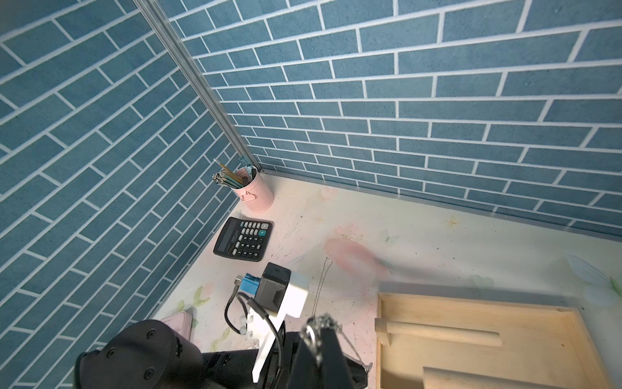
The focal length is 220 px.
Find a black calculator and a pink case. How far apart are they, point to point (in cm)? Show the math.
Black calculator: at (245, 235), depth ≈ 65.1 cm
Pink case: at (180, 320), depth ≈ 54.5 cm
Gap in the image plane ≈ 22.3 cm
Depth gap = 65.1 − 54.5 = 10.6 cm
Straight-line distance = √(gap in the image plane² + depth gap²) = √(22.3² + 10.6²) = 24.7 cm
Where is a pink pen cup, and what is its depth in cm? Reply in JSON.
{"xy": [256, 195], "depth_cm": 66.5}
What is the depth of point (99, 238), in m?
0.53
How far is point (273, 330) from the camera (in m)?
0.20
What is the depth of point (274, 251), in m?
0.62
